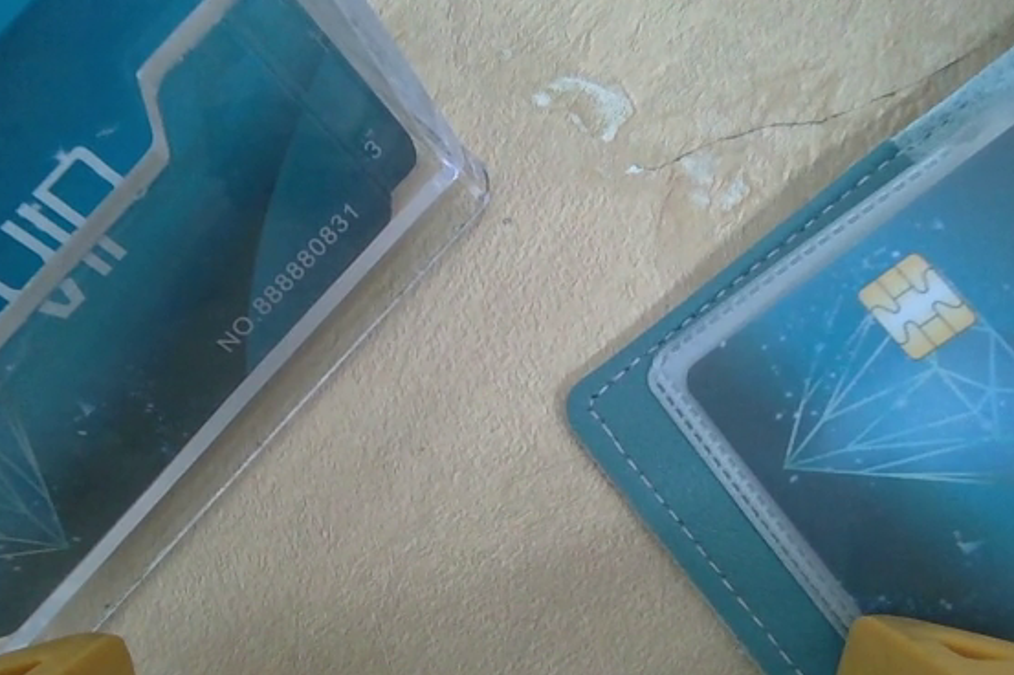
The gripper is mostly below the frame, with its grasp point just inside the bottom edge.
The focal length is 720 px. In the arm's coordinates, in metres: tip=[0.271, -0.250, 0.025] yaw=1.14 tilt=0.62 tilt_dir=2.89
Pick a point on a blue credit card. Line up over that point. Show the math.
Blue credit card: at (875, 398)
Going straight down, the gripper lands at: (489, 642)
Offset right in the image: about 0.052 m
Offset up in the image: about 0.034 m
Image right, in the arm's axes = (cos(yaw), sin(yaw)) = (cos(1.14), sin(1.14)) = (0.418, 0.909)
Image up, in the arm's axes = (-sin(yaw), cos(yaw)) = (-0.909, 0.418)
Move = offset right * image right + offset up * image up = 0.052 * (0.418, 0.909) + 0.034 * (-0.909, 0.418) = (-0.009, 0.061) m
Goal = tip + move = (0.271, -0.250) + (-0.009, 0.061) = (0.262, -0.189) m
Distance to move = sqrt((-0.009)^2 + 0.061^2) = 0.062 m
Already lined up (within 0.02 m)? 0.062 >= 0.02, so no
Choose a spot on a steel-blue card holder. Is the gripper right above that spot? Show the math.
Steel-blue card holder: at (655, 464)
Going straight down, the gripper lands at: (489, 642)
Offset right in the image: about 0.025 m
Offset up in the image: about 0.026 m
Image right, in the arm's axes = (cos(yaw), sin(yaw)) = (cos(1.14), sin(1.14)) = (0.418, 0.909)
Image up, in the arm's axes = (-sin(yaw), cos(yaw)) = (-0.909, 0.418)
Move = offset right * image right + offset up * image up = 0.025 * (0.418, 0.909) + 0.026 * (-0.909, 0.418) = (-0.013, 0.034) m
Goal = tip + move = (0.271, -0.250) + (-0.013, 0.034) = (0.258, -0.216) m
Distance to move = sqrt((-0.013)^2 + 0.034^2) = 0.036 m
Lined up (within 0.02 m)? 0.036 >= 0.02, so no
